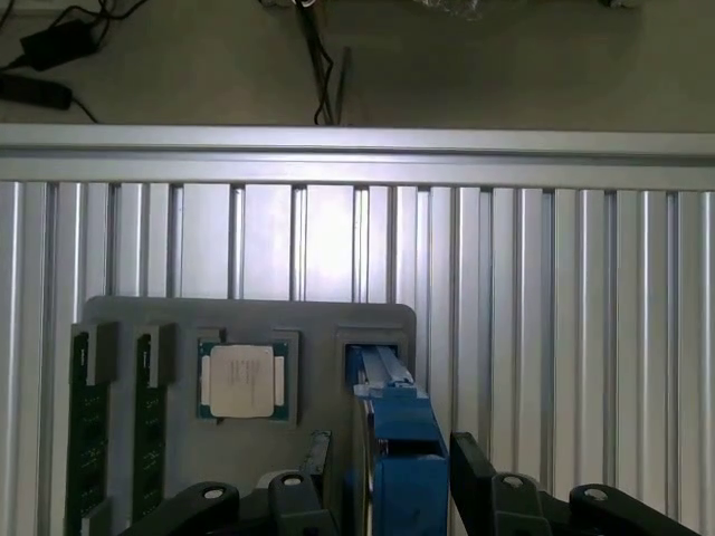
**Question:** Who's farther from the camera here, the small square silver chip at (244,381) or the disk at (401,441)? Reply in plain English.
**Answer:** the small square silver chip

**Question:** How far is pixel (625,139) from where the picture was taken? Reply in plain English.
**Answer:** Around 278mm.

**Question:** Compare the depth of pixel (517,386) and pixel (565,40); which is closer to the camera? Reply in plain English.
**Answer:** It's pixel (517,386).

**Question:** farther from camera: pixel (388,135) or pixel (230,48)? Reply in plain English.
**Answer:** Looks like pixel (230,48).

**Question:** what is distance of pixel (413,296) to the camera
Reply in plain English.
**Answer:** Looks like 277mm.

